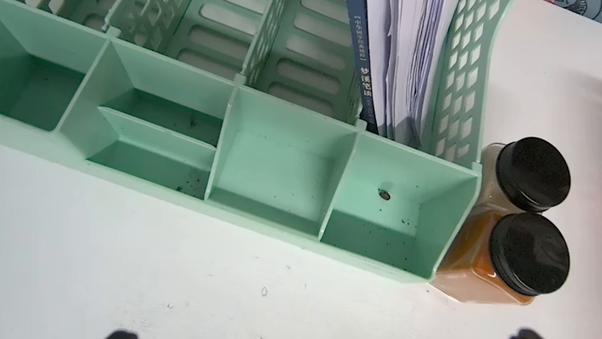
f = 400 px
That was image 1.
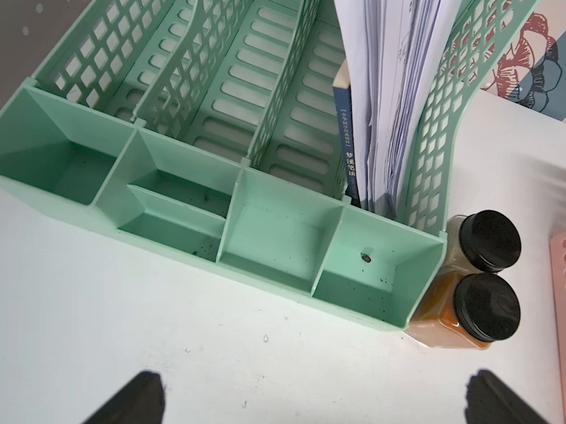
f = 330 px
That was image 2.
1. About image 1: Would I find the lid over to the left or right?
right
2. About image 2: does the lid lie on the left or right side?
right
